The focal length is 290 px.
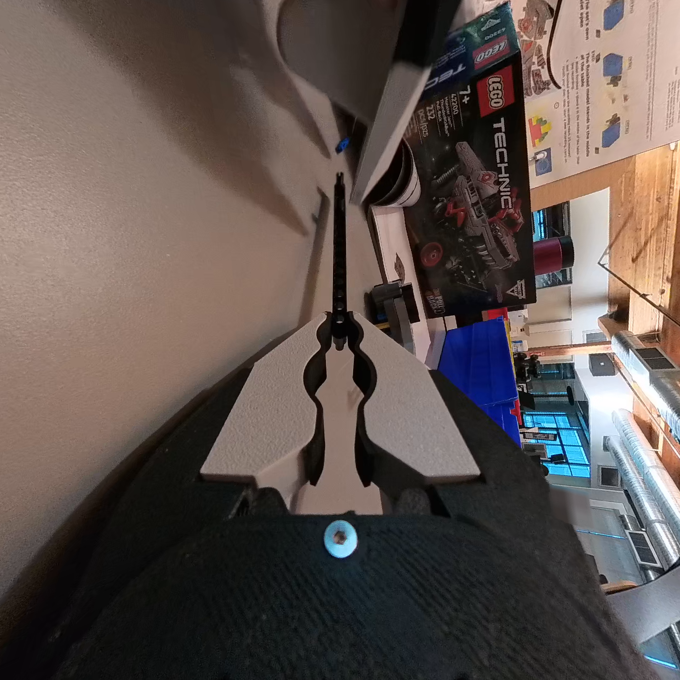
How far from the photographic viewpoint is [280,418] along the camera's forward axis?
77 millimetres

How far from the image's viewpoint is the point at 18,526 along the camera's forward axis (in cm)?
6.0

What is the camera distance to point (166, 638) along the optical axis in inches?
1.55

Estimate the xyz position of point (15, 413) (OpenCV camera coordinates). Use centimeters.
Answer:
(-7.1, 1.6, 6.2)

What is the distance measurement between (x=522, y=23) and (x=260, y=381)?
535 millimetres

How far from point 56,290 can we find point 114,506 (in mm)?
57

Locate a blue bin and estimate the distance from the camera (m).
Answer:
(478, 367), 0.414 m

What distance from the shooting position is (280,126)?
0.526 ft

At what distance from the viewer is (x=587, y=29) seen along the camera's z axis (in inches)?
14.11

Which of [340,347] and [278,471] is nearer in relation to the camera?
[278,471]

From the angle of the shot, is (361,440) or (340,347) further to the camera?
(340,347)

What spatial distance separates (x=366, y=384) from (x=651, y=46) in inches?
24.43

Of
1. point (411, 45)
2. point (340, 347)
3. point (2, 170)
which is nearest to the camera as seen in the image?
point (2, 170)

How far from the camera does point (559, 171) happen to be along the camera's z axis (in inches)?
16.26

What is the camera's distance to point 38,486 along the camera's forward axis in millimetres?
64

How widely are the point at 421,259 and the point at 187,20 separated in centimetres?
33.1

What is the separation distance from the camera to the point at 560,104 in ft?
1.263

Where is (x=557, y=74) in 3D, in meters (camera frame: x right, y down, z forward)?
(0.286, -0.347, 0.374)
